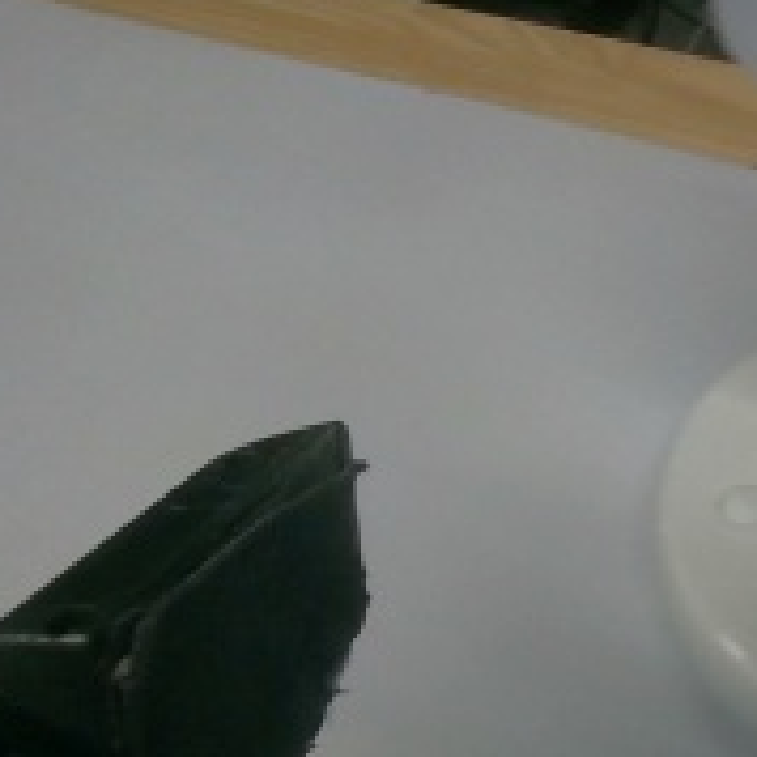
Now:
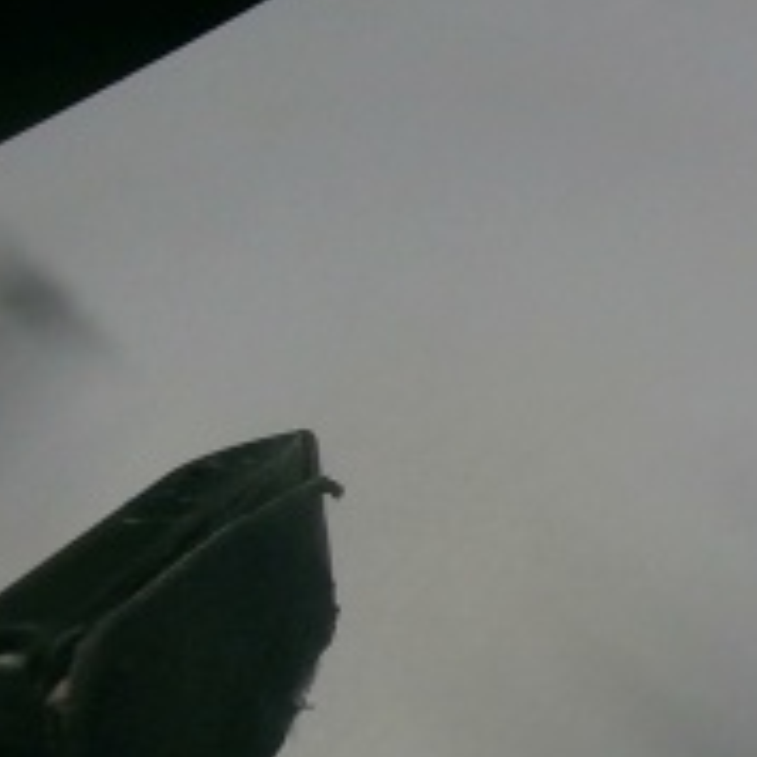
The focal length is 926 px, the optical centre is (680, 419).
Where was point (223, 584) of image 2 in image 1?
on the gripper
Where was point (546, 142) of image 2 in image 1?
out of view
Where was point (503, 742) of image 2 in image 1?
out of view
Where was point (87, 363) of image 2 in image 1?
out of view
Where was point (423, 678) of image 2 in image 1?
out of view
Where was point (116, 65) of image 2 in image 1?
out of view
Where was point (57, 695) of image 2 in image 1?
on the gripper
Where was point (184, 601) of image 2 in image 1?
on the gripper
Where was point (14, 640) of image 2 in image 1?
on the gripper
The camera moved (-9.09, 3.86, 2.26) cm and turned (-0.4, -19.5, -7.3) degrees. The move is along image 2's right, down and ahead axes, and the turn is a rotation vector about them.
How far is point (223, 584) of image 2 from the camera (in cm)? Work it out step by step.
Match in image 1: it moves with the camera, so can't triangulate
Depth by eye ≈ 7.0 cm
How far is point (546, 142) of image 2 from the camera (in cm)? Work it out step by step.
Match in image 1: out of view, so can't triangulate
Depth by eye ≈ 35.6 cm
